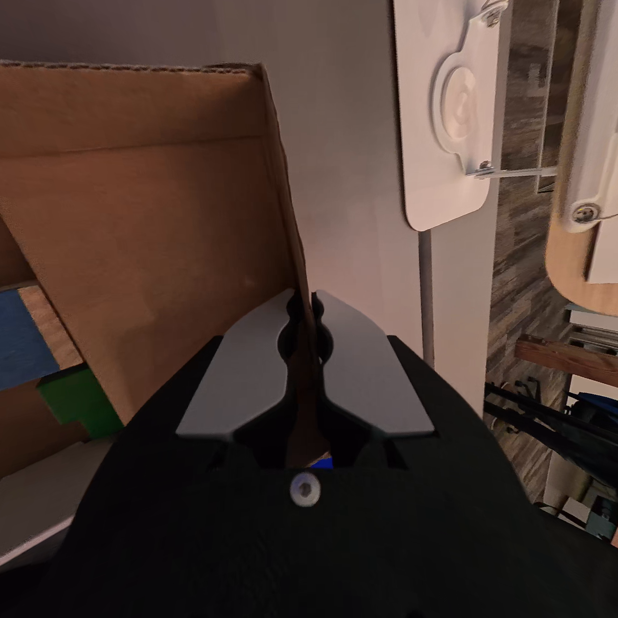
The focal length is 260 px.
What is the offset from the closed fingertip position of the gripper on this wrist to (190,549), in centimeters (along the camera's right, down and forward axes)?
(-1.8, 4.6, -10.2)

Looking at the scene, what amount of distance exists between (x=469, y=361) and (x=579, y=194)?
34.5 centimetres

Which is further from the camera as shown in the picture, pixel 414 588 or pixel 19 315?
pixel 19 315

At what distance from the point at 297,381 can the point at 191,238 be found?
0.094 m

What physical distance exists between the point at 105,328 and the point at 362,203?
0.215 m

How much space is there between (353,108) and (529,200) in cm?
252.9

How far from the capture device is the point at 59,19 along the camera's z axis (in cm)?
12.0

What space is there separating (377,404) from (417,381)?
1.6 centimetres

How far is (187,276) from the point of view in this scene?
122mm

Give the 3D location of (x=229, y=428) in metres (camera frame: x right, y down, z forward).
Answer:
(-0.020, 0.030, 0.065)

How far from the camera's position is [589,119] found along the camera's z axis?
0.140m

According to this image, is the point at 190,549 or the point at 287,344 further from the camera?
the point at 287,344

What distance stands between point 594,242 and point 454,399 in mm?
185

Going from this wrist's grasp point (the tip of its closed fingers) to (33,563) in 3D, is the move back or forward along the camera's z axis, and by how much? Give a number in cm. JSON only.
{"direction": "forward", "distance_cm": 1.9}

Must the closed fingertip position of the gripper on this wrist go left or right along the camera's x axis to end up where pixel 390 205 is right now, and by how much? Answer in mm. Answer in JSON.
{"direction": "right", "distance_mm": 83}

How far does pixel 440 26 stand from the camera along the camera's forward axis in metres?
0.236

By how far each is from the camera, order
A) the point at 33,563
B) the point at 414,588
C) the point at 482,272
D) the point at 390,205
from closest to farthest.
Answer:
1. the point at 414,588
2. the point at 33,563
3. the point at 390,205
4. the point at 482,272

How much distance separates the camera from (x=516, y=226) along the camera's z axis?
77.58 inches

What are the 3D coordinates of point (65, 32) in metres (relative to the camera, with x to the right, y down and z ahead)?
(-0.115, -0.130, 0.122)

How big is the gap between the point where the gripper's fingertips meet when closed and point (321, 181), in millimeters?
119

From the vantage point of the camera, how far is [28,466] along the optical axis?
0.151 m

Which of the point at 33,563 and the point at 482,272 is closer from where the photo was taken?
the point at 33,563

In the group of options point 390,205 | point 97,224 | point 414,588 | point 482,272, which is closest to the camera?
point 414,588

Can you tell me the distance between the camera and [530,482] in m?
4.006

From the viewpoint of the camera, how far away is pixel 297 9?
0.567 ft

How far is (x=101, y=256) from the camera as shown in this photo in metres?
0.106

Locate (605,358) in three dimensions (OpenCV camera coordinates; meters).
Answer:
(2.339, 0.387, 2.044)
